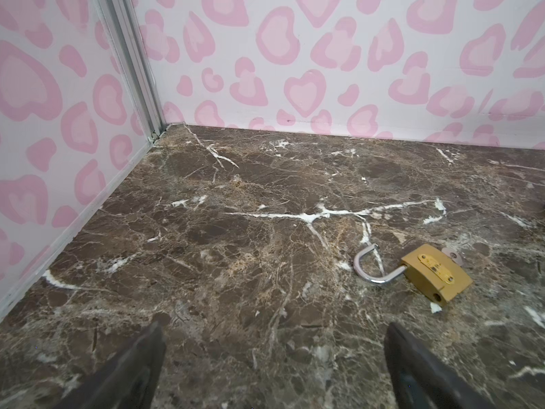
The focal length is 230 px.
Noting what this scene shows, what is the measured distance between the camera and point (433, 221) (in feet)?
0.903

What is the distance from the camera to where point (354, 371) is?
171mm

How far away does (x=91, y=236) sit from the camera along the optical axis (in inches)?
9.89

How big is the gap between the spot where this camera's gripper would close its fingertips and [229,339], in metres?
0.108

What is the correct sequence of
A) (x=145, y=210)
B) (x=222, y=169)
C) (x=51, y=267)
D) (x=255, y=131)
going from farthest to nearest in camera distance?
(x=255, y=131) > (x=222, y=169) > (x=145, y=210) > (x=51, y=267)

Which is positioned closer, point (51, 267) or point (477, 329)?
point (477, 329)

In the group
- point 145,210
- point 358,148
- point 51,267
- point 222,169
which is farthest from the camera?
point 358,148

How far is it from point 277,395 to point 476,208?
12.24 inches

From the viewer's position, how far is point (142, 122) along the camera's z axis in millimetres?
438

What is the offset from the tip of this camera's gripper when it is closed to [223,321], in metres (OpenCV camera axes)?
(-0.040, 0.042, 0.099)

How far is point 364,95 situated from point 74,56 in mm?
439

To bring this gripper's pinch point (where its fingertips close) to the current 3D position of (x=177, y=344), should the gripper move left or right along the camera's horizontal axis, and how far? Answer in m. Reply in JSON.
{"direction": "left", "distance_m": 0.074}

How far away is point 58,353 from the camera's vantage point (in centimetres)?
17.5

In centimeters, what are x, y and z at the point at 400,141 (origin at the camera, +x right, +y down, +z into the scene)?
(22.7, -10.5, 40.5)

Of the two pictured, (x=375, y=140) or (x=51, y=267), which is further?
(x=375, y=140)

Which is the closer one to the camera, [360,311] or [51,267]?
[360,311]

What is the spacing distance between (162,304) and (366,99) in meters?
0.420

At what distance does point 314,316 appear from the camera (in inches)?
7.77

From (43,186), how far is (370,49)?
0.489 metres

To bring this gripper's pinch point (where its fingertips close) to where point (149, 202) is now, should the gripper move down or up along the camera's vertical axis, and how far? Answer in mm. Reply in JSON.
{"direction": "up", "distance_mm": 53}

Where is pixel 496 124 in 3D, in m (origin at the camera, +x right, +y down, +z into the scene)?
(0.401, -0.134, 0.410)

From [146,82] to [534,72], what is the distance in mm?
633

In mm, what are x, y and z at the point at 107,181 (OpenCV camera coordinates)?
(-270, -35, 374)

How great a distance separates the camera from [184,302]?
0.204 meters

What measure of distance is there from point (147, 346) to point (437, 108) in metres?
0.509

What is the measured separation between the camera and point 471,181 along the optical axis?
33.0 centimetres

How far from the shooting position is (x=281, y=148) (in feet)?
1.255
